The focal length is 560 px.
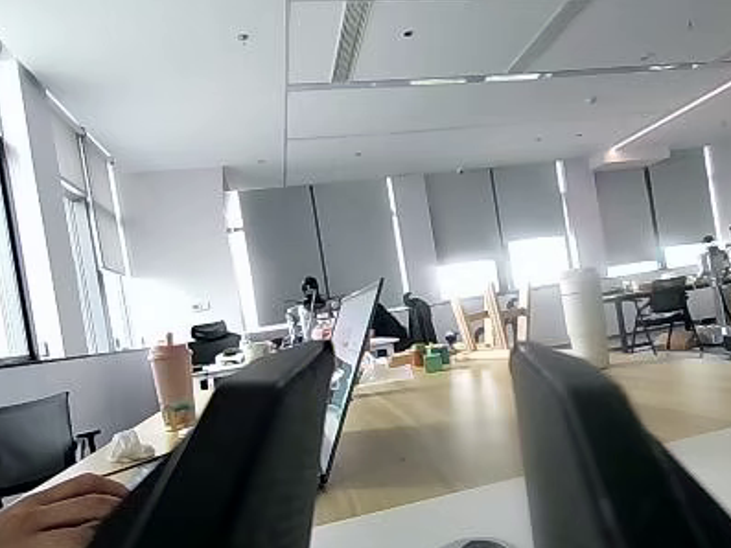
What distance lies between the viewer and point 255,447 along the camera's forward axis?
0.212 feet

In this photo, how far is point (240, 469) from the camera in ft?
0.205

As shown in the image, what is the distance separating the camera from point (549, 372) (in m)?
0.074

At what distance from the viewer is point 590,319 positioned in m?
1.006

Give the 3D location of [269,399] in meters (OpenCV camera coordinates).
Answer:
(-0.012, 0.016, 0.070)

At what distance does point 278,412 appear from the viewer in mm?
70

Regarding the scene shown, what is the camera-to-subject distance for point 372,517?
413mm

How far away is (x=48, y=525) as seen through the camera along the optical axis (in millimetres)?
430

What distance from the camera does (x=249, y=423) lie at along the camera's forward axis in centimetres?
6.7

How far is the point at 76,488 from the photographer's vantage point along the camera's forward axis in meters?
0.453
